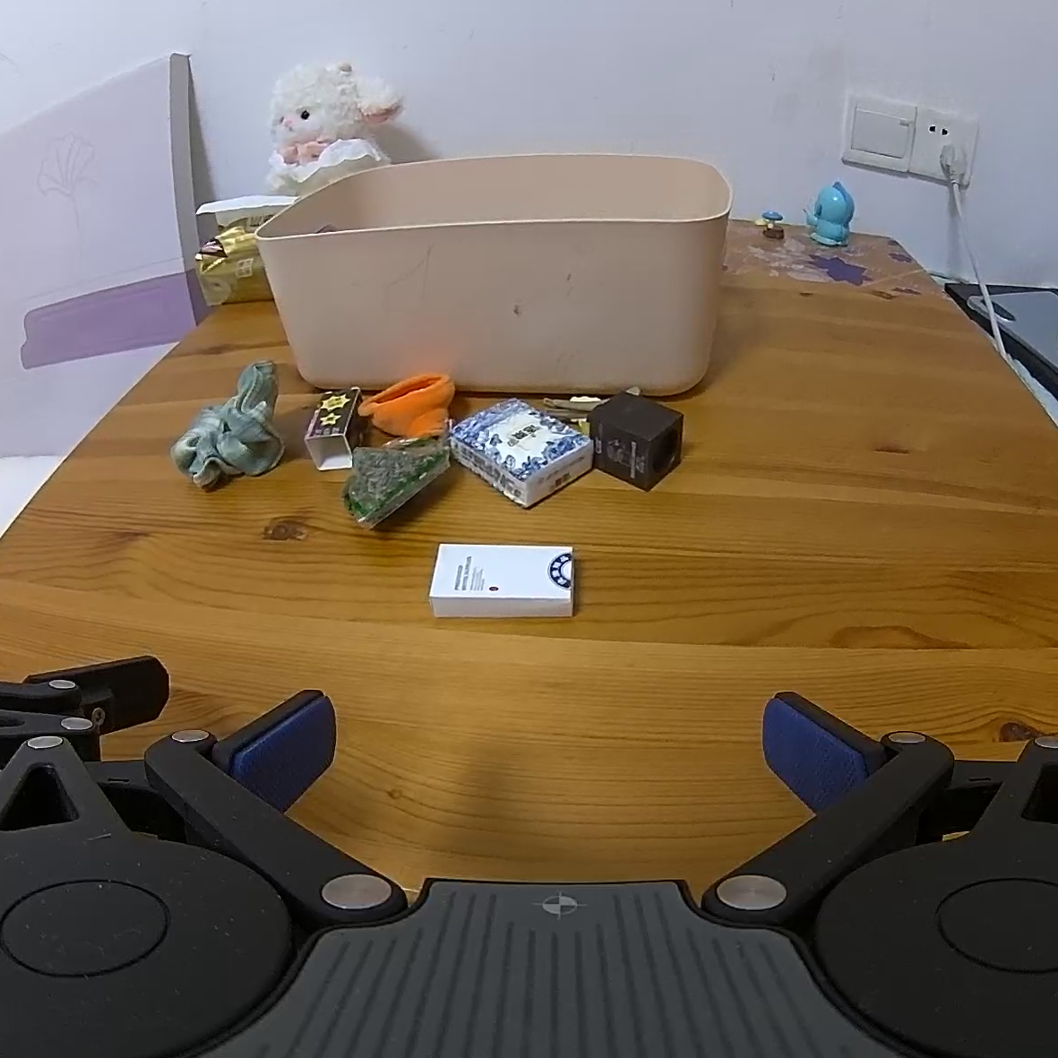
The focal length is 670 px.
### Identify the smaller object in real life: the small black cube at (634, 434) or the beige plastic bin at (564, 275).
The small black cube.

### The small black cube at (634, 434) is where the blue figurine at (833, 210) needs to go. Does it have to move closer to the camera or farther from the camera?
Closer.

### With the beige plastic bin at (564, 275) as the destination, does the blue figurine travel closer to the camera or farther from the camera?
Closer.

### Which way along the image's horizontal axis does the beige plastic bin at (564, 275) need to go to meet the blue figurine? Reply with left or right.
Right.

